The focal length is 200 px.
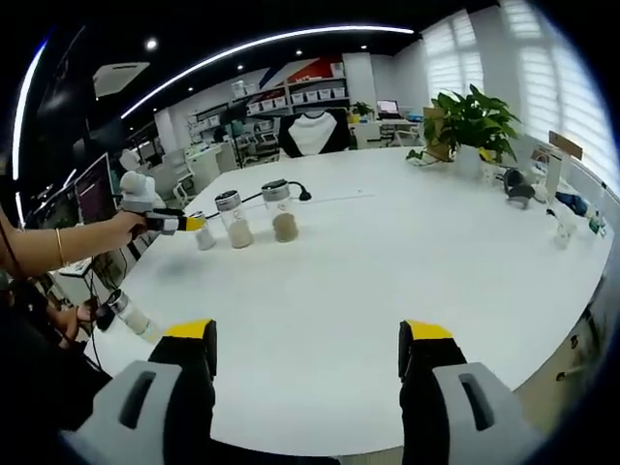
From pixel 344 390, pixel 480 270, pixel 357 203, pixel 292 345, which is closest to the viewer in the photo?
pixel 344 390

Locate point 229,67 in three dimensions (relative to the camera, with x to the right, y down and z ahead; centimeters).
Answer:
(-191.7, -405.0, 350.4)

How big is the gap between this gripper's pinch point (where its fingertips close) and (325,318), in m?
0.154

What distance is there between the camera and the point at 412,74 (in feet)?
9.539

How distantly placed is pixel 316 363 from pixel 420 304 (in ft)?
0.547

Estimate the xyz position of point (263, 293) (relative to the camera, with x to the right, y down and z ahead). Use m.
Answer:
(-0.072, 0.101, 0.324)

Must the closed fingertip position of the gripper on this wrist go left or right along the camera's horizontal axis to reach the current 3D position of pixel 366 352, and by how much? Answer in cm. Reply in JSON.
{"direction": "right", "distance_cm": 6.1}

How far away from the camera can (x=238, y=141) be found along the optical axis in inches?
164.02

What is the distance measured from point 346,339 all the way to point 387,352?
56 mm

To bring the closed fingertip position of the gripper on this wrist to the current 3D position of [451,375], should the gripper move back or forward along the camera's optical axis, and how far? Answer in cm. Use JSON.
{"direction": "back", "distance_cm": 8.2}

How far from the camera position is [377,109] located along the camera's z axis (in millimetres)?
2594

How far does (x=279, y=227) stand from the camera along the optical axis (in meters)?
0.425

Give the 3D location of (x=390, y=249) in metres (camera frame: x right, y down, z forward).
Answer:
(0.156, 0.032, 0.358)

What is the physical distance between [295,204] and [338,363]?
44.7cm

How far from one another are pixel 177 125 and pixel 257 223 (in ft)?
19.839

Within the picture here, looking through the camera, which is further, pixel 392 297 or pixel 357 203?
pixel 357 203

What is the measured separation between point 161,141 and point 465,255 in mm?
6479

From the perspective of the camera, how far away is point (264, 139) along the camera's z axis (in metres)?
4.076

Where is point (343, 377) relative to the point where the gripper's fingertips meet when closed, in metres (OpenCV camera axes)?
(0.030, 0.112, 0.062)

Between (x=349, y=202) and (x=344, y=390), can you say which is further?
(x=349, y=202)

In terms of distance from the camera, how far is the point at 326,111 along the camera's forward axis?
107.7 centimetres

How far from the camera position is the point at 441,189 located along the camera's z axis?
527 millimetres

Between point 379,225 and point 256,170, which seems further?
point 256,170

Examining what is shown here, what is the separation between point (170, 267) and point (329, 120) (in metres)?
1.098

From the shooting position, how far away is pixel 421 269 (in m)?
0.301

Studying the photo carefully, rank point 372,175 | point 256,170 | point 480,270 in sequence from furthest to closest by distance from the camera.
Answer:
1. point 256,170
2. point 372,175
3. point 480,270

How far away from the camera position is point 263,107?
13.799 feet
